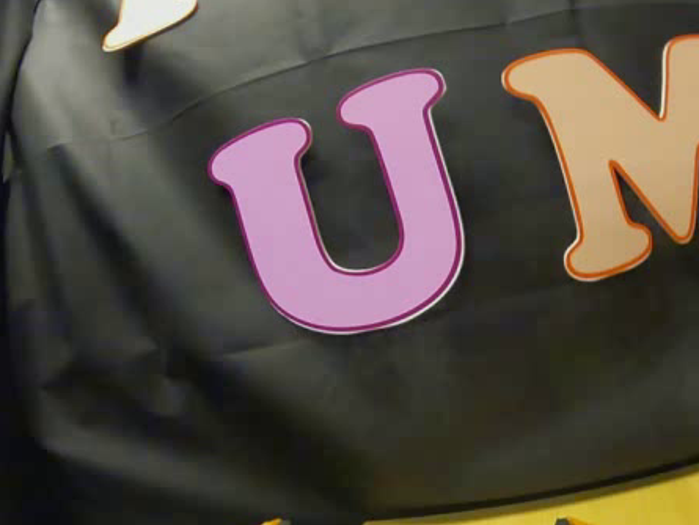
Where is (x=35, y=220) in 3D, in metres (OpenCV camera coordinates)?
(-0.497, -0.086, 0.679)

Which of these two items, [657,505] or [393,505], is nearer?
[657,505]

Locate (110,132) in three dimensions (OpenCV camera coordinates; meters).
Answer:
(-0.352, -0.219, 0.656)

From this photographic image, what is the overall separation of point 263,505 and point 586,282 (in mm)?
564

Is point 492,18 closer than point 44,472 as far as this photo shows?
Yes

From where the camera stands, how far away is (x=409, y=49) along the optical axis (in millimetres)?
560

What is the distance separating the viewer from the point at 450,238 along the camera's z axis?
0.552 meters

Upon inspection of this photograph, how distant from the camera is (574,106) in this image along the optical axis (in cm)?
50.7

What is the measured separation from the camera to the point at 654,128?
0.481 meters

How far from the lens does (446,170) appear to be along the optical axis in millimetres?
548

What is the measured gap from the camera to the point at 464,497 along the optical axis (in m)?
0.587

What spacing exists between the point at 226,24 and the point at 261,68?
0.364 ft

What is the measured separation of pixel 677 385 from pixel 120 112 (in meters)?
0.856

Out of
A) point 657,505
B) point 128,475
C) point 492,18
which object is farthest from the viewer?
point 128,475

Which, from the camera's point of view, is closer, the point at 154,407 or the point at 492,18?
the point at 492,18

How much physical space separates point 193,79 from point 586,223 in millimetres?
544

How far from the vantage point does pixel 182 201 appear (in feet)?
2.071

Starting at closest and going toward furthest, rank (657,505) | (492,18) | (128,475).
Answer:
1. (657,505)
2. (492,18)
3. (128,475)

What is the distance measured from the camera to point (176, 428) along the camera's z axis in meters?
0.653

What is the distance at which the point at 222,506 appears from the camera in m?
0.646

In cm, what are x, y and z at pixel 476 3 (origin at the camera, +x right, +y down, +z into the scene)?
(14.4, -37.5, 54.3)

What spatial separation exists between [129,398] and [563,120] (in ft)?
2.302

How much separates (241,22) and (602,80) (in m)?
0.474
